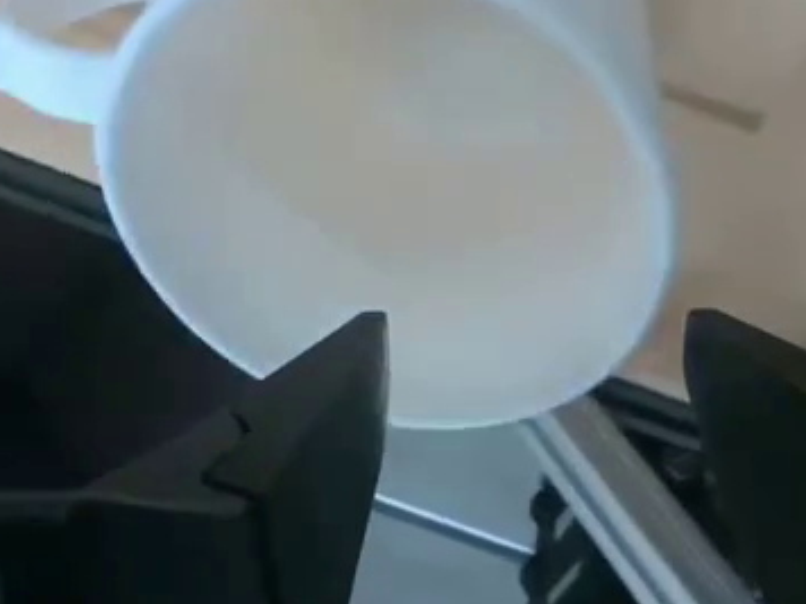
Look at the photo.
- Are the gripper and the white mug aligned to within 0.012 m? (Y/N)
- N.
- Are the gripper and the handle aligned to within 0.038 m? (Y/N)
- N.
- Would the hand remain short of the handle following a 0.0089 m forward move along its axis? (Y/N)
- Y.
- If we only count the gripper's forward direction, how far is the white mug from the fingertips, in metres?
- 0.084 m.
